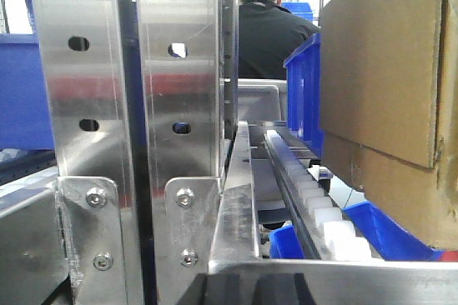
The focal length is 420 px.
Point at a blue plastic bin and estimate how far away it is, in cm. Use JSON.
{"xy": [17, 116], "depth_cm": 67.1}
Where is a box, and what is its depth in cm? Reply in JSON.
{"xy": [420, 93], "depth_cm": 25.8}
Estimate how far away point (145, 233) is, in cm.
32.0
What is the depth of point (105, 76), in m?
0.265
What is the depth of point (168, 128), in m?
0.273
